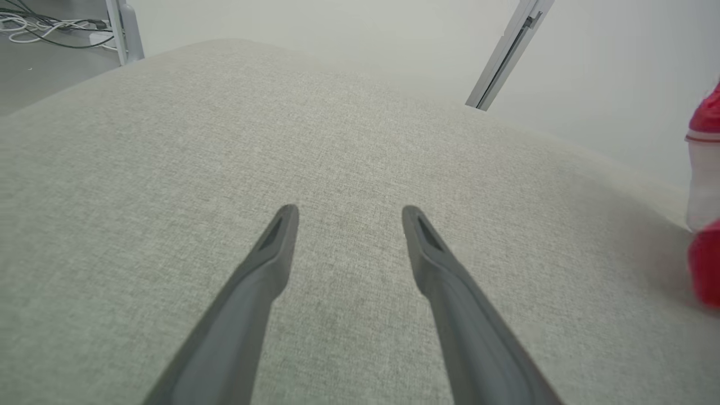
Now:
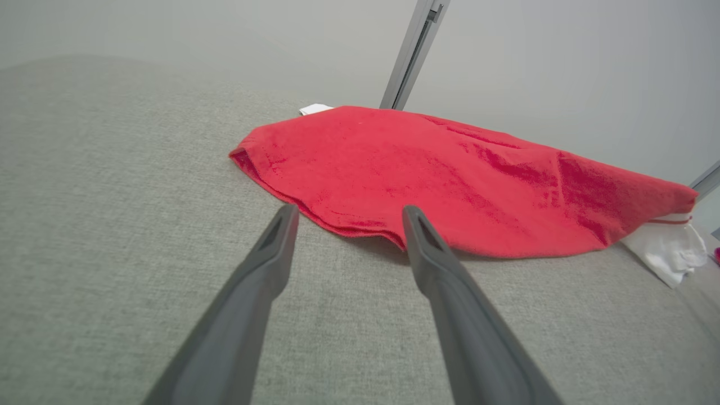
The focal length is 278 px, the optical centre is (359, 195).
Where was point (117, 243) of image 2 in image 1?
[314, 154]
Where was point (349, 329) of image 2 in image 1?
[470, 233]
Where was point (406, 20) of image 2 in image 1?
[505, 23]
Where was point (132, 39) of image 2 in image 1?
[261, 32]
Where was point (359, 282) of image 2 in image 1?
[475, 208]
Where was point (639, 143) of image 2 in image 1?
out of view
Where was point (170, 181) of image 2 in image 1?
[336, 125]
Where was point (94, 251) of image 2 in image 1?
[301, 155]
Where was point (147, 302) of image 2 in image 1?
[339, 188]
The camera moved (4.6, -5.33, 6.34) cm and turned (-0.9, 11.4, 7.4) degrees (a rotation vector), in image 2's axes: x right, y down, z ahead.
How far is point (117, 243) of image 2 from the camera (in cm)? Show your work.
Match in image 1: (314, 154)
Lens distortion: too large to triangulate
Depth by eye: about 14.1 cm
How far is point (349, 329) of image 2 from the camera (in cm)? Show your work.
Match in image 1: (470, 233)
Lens distortion: small
Corrected for the turn = (470, 233) rotated by (0.9, -11.4, -7.4) degrees = (413, 216)
Parallax in y = 216 - 329 = -113 px
Pixels from centre = 216 - 195 = 21 px
Depth = (focal length * move down - pixels from centre * move ahead) / parallax = (278 * (-5.33) - 21 * 6.34) / (-113) = (-1481.74 - 133.14) / (-113) = -1614.88 / (-113) = 14.3 cm
